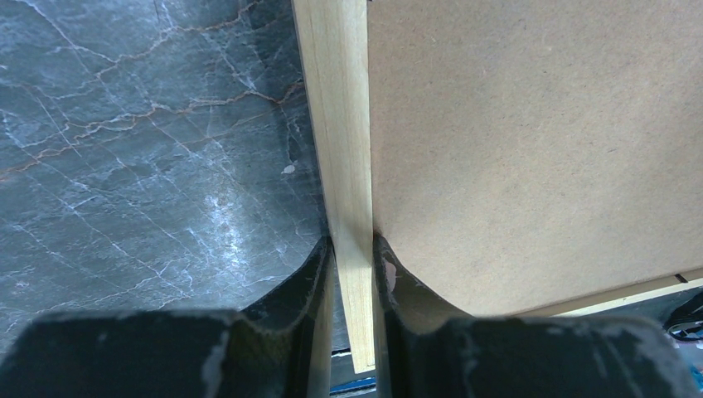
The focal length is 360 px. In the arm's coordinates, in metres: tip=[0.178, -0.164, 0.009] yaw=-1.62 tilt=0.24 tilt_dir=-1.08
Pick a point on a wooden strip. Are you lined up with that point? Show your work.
Wooden strip: at (330, 21)
Going straight down, the gripper lands at: (352, 244)
Offset right in the picture ≈ -0.004 m
Offset up in the picture ≈ 0.088 m
Picture right, in the arm's axes = (cos(yaw), sin(yaw)) = (cos(-1.62), sin(-1.62)) = (-0.049, -0.999)
Picture up, in the arm's axes = (-sin(yaw), cos(yaw)) = (0.999, -0.049)
Move = offset right · picture right + offset up · picture up = -0.004 · (-0.049, -0.999) + 0.088 · (0.999, -0.049) = (0.088, 0.000) m
Goal = tip + move = (0.178, -0.164) + (0.088, 0.000) = (0.266, -0.164) m
Distance to move = √(0.088² + 0.000²) = 0.088 m
Lined up (within 0.02 m)? 0.088 ≥ 0.02, so no
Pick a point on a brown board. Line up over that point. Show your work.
Brown board: at (538, 94)
Going straight down, the gripper lands at: (352, 244)
Offset right in the picture ≈ 0.067 m
Offset up in the picture ≈ 0.057 m
Picture right, in the arm's axes = (cos(yaw), sin(yaw)) = (cos(-1.62), sin(-1.62)) = (-0.049, -0.999)
Picture up, in the arm's axes = (-sin(yaw), cos(yaw)) = (0.999, -0.049)
Move = offset right · picture right + offset up · picture up = 0.067 · (-0.049, -0.999) + 0.057 · (0.999, -0.049) = (0.054, -0.070) m
Goal = tip + move = (0.178, -0.164) + (0.054, -0.070) = (0.232, -0.234) m
Distance to move = √(0.054² + (-0.070)²) = 0.088 m
Lined up already (within 0.02 m)? 0.088 ≥ 0.02, so no
